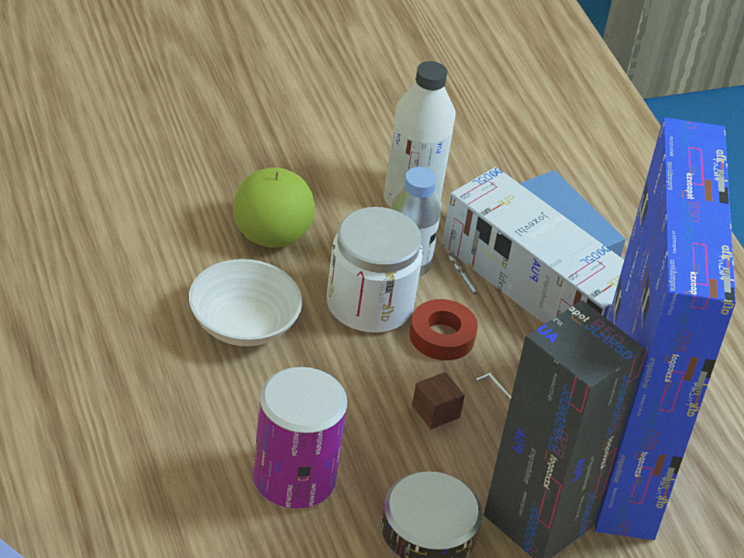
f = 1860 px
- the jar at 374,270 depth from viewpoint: 5.7 ft
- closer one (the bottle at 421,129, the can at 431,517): the can
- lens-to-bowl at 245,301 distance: 5.9 ft
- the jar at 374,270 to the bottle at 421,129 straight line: 0.6 ft
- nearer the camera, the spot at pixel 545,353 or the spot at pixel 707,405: the spot at pixel 545,353
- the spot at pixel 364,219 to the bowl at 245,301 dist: 0.5 ft
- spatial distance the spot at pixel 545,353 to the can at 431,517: 0.7 ft
